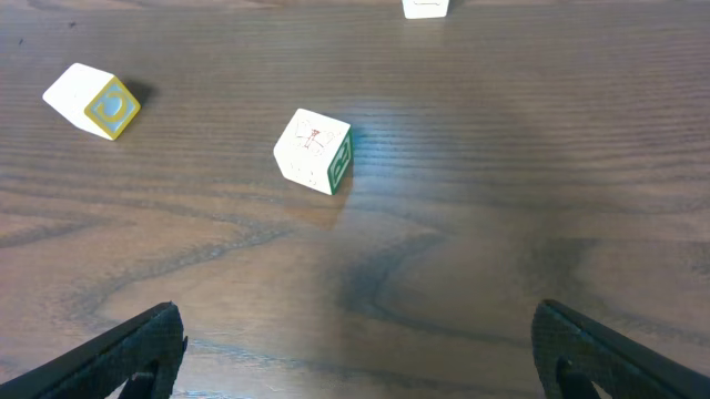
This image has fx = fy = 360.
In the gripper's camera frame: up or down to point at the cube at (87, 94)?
up

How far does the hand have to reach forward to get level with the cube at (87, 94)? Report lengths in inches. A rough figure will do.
5

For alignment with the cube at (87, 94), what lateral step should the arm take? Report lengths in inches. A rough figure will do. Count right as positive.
-6

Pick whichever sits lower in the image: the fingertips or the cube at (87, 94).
the fingertips

